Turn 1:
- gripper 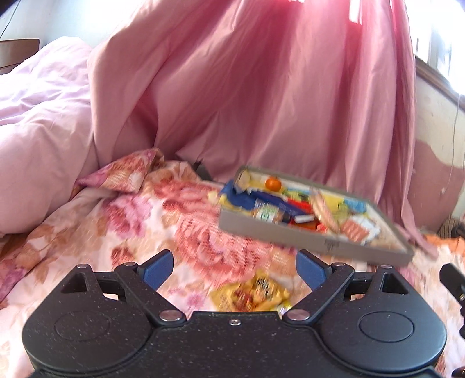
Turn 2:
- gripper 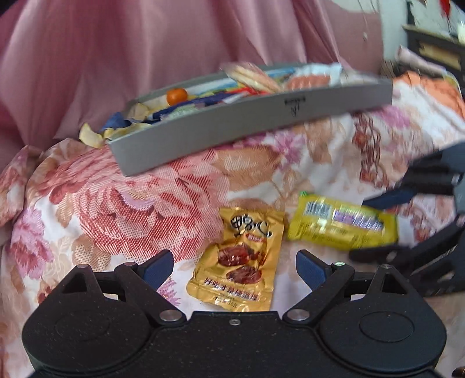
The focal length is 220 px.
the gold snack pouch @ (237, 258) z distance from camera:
166 mm
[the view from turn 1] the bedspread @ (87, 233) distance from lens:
299 mm
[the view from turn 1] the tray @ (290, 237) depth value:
294 mm
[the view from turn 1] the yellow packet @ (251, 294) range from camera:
278 mm
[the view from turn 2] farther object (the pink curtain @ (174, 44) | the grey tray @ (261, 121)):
the pink curtain
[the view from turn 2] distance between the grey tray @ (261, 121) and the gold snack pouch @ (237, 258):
119 mm
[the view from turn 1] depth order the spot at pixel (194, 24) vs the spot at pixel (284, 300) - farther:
the spot at pixel (194, 24)
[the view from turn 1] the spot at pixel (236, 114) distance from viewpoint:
599 mm
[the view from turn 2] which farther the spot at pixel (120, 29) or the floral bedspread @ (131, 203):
the spot at pixel (120, 29)
